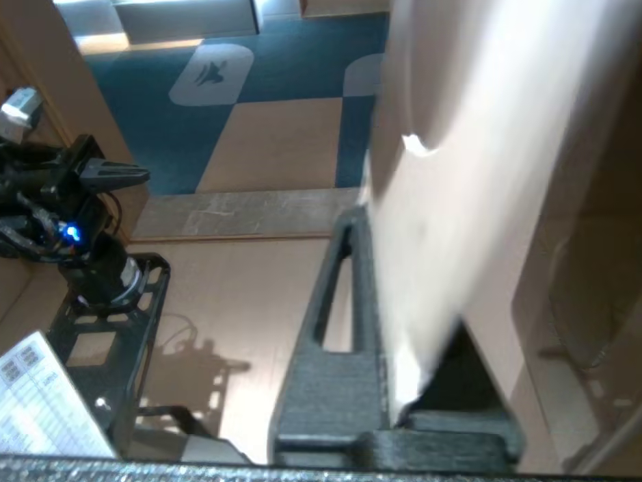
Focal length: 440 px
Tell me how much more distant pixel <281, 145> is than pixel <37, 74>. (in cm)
81

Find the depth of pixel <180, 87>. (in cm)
262

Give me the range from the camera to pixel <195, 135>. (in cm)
214

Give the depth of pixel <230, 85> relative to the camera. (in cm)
251

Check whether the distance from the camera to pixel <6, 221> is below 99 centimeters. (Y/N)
Y.

